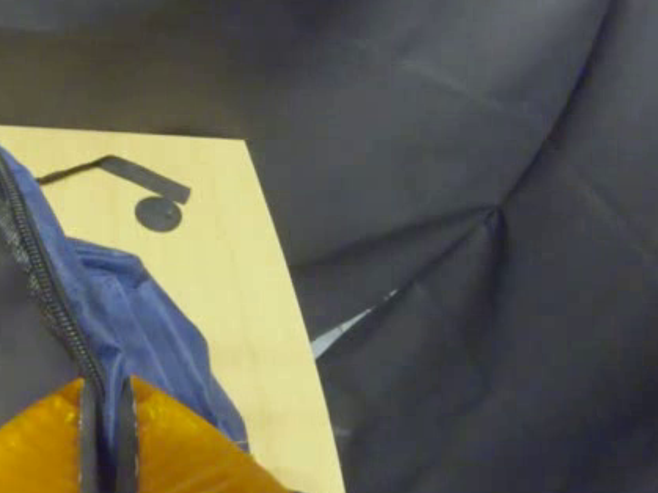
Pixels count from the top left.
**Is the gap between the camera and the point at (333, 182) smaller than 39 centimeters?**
No

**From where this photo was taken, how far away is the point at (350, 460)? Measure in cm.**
The camera is 111.2 centimeters from the point at (350, 460).

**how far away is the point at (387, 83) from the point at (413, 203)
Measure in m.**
~0.232 meters

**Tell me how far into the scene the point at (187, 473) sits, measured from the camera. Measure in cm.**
The camera is 9.5 centimeters from the point at (187, 473).

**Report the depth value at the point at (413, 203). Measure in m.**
I'd estimate 0.800 meters.

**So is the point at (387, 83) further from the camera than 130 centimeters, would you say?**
No

